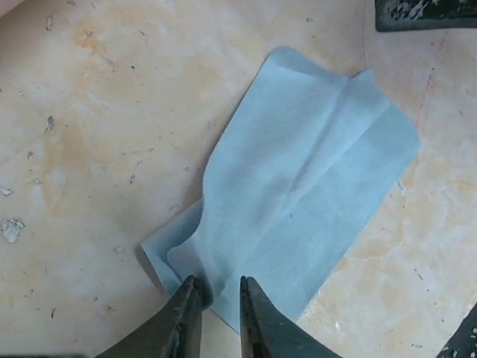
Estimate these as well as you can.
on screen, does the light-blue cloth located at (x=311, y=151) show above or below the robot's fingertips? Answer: above
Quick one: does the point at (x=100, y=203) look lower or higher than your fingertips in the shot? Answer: higher
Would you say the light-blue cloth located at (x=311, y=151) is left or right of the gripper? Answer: right
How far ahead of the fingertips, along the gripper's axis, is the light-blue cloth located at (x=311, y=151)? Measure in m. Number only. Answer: 0.066
